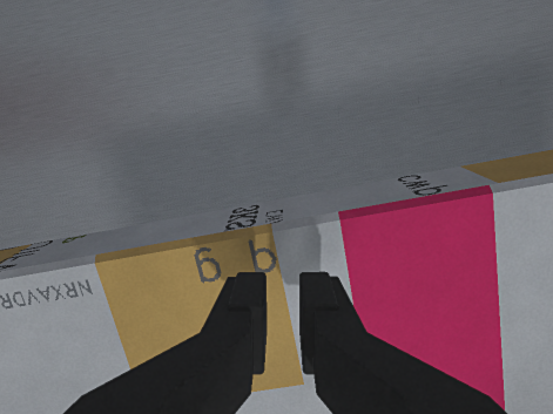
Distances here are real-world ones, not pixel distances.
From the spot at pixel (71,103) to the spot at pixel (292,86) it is 0.500 metres.
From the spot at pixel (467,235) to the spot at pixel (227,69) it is 0.834 metres.
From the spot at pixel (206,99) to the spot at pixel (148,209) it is 0.298 metres.
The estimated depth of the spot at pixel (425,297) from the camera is 0.121 metres.
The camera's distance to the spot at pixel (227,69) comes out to 0.873 metres.
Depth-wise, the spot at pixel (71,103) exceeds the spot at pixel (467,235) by 0.785 metres.
